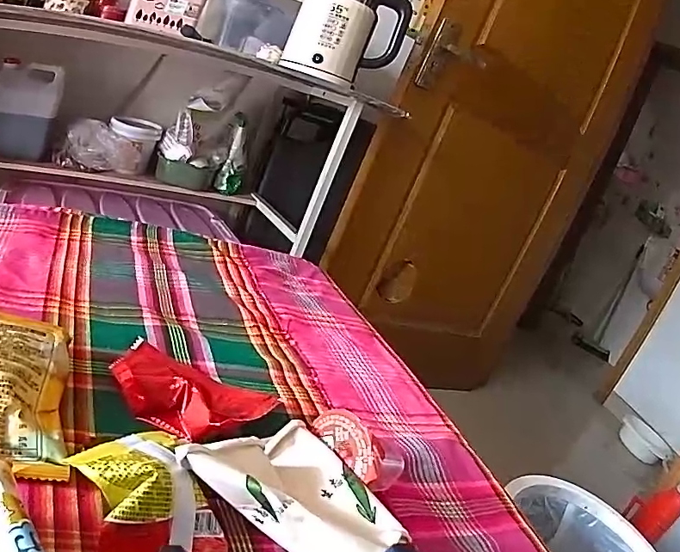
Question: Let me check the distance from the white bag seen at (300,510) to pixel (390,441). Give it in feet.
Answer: 0.5

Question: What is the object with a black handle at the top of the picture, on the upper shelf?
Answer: It is a white electric kettle.

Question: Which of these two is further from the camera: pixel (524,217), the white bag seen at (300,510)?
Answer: pixel (524,217)

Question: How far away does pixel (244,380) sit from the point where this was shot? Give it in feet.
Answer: 1.0

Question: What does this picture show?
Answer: It shows a room with a table covered in a bright plaid cloth and scattered with colourful packets, with a shelf of household items and a brown wooden door behind it.

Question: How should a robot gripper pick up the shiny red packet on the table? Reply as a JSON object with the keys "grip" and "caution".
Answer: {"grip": "pinch a raised fold or edge of the packet gently", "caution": "avoid squeezing hard or dragging the items next to it"}

